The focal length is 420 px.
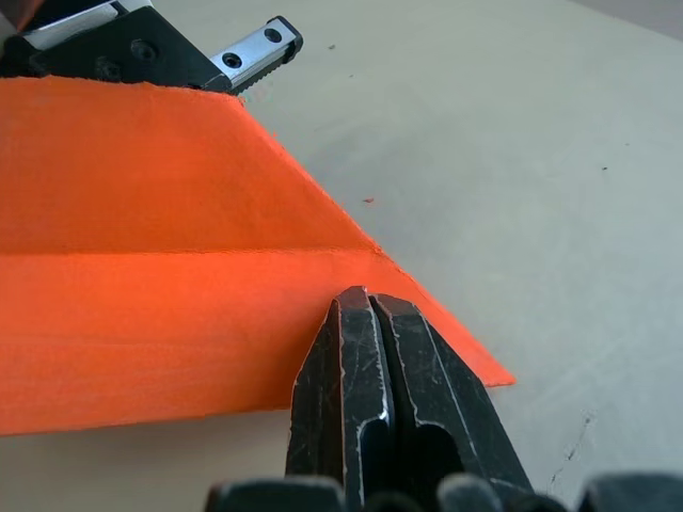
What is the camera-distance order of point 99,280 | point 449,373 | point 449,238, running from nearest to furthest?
point 449,373 → point 99,280 → point 449,238

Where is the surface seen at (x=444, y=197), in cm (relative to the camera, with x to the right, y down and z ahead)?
(4.0, -2.2, 16.2)

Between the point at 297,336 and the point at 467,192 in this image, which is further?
the point at 467,192

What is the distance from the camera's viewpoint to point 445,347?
72 mm

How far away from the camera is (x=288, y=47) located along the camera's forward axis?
0.14m

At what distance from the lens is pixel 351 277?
0.360ft

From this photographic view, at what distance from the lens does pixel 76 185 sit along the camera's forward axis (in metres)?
0.10

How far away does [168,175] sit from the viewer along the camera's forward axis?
108 mm

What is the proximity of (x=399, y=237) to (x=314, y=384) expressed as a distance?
0.09 m

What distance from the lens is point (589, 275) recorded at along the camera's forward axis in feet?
0.45

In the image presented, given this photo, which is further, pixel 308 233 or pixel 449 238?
pixel 449 238

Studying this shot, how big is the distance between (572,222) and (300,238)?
10.3 centimetres

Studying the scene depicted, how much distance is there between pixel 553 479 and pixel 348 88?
184 mm

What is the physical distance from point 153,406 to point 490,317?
0.10m

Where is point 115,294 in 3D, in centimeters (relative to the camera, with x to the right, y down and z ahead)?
(-5.3, 1.0, 9.8)

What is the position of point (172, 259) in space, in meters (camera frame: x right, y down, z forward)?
(-0.042, 0.002, 0.104)

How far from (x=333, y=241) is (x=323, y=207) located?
0.01 metres

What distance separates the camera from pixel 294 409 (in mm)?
65

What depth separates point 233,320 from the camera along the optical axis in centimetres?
10.1

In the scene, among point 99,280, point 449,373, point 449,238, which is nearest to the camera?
point 449,373

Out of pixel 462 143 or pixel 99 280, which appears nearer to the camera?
pixel 99 280

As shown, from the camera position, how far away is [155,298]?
99 millimetres
